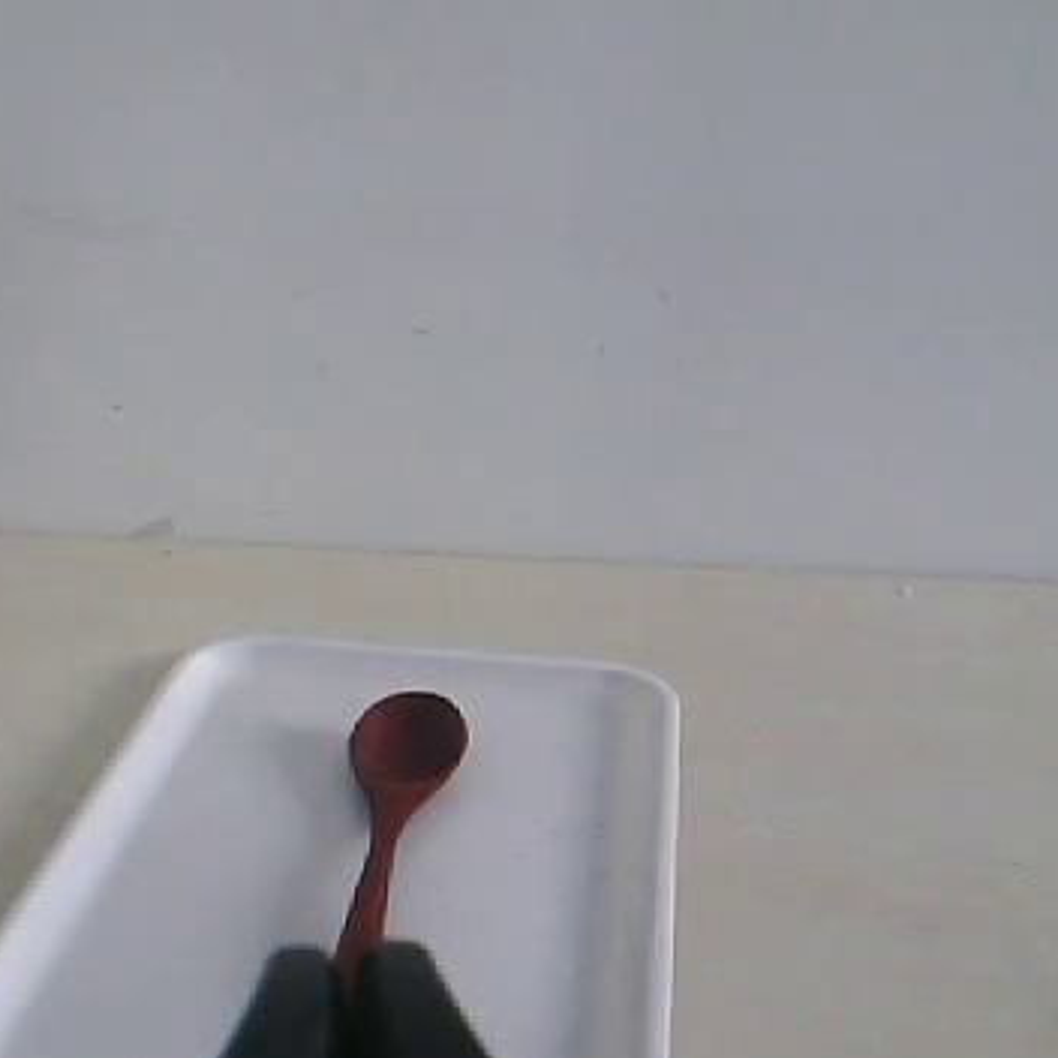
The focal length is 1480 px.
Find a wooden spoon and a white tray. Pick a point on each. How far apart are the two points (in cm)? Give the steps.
Wooden spoon: pixel (413, 734), depth ≈ 52.8 cm
White tray: pixel (214, 852), depth ≈ 49.2 cm
Offset in the image plane ≈ 7.7 cm
Depth offset = 52.8 - 49.2 = 3.6 cm
Straight-line distance = √(offset in the image plane² + depth offset²) = √(7.7² + 3.6²) = 8.5 cm
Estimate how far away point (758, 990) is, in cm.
42.9
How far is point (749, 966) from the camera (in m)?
0.44
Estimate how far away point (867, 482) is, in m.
0.65
